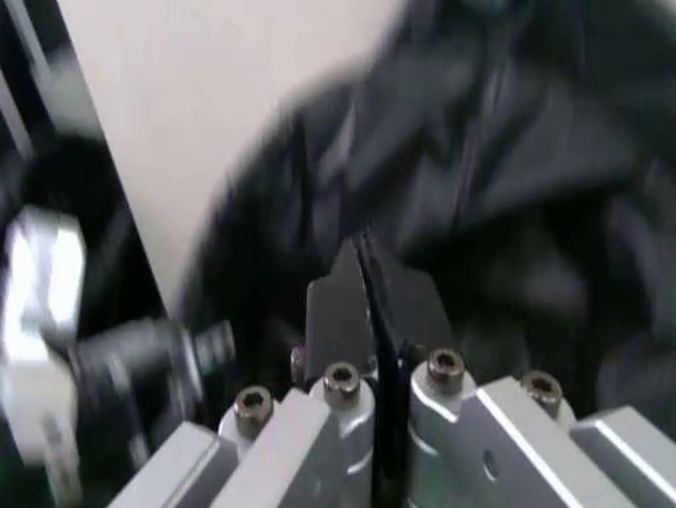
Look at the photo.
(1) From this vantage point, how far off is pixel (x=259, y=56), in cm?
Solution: 50.2 cm
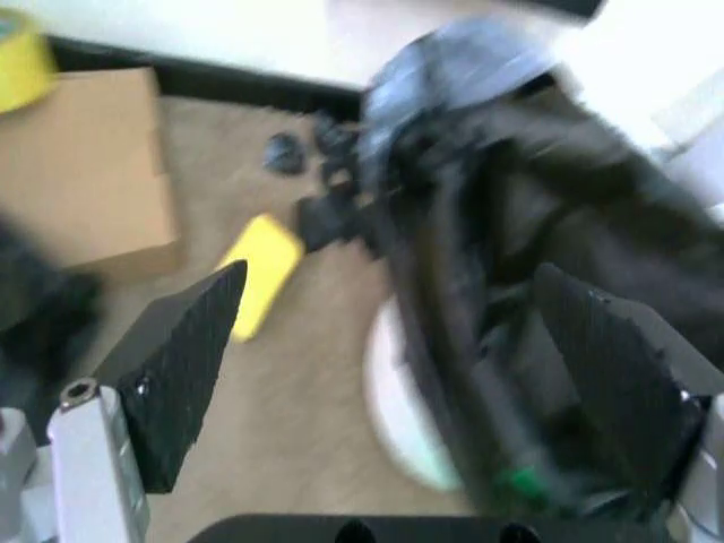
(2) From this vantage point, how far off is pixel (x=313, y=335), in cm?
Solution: 46.5 cm
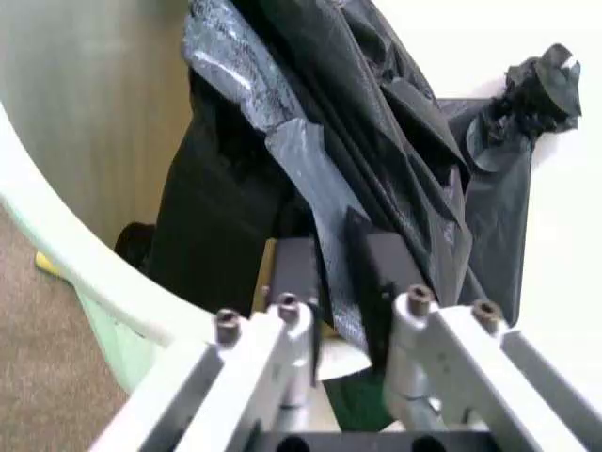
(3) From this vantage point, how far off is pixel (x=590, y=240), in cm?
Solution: 33.1 cm
